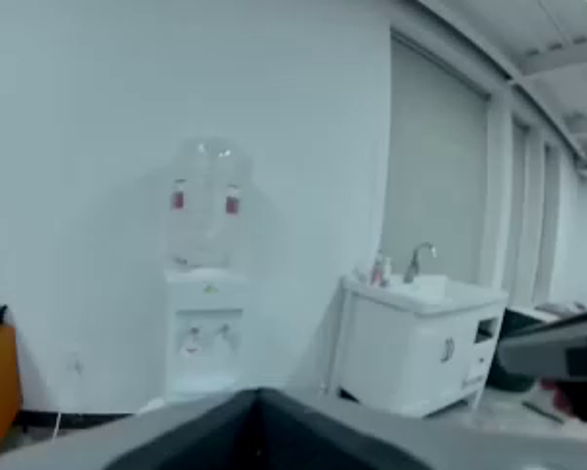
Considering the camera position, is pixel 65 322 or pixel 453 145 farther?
pixel 453 145

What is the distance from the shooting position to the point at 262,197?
1427mm

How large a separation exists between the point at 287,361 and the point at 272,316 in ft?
0.966

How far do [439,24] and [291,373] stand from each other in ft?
9.461

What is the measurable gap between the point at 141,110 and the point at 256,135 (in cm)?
55.4

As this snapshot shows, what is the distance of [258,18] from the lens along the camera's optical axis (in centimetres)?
137.3

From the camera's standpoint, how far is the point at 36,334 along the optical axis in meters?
0.957

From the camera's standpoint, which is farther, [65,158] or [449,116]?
[449,116]

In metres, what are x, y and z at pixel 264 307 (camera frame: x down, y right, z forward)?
(0.367, -0.143, 1.461)

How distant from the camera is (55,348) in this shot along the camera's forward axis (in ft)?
3.282

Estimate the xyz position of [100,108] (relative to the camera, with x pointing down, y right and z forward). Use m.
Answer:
(-0.566, -0.814, 1.053)

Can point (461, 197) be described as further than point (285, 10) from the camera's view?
Yes

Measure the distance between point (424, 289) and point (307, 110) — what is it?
1360 mm

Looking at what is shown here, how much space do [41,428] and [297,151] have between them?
1915 mm

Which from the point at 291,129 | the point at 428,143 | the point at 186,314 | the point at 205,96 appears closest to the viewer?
the point at 186,314

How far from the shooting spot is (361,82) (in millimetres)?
1724

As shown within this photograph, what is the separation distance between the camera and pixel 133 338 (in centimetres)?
117.6

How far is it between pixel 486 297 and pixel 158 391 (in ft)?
6.318

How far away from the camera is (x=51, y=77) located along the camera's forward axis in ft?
3.055

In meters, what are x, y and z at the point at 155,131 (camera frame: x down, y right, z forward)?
(-0.469, -0.600, 1.176)

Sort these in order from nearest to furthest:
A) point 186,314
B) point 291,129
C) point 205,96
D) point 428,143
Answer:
point 186,314, point 205,96, point 291,129, point 428,143

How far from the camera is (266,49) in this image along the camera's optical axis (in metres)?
1.404

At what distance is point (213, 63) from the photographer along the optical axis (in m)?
1.278
